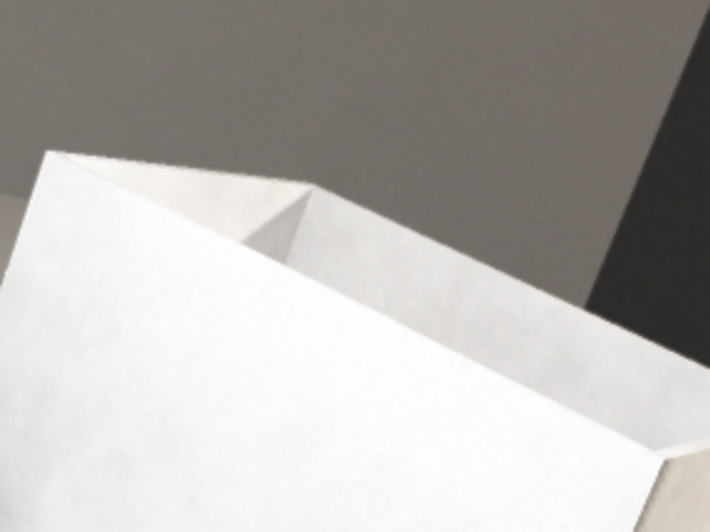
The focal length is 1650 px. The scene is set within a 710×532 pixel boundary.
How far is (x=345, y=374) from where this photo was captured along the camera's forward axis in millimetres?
853

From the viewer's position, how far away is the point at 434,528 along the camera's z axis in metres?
0.827

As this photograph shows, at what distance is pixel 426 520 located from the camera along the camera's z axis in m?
0.829

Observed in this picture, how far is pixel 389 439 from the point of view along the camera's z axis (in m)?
0.840

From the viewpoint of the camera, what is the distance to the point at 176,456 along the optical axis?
90.3 centimetres

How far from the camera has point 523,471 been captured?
0.804m

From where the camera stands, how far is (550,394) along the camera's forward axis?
1.111 meters

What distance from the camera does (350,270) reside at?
3.895 feet

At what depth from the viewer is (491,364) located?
3.715 ft
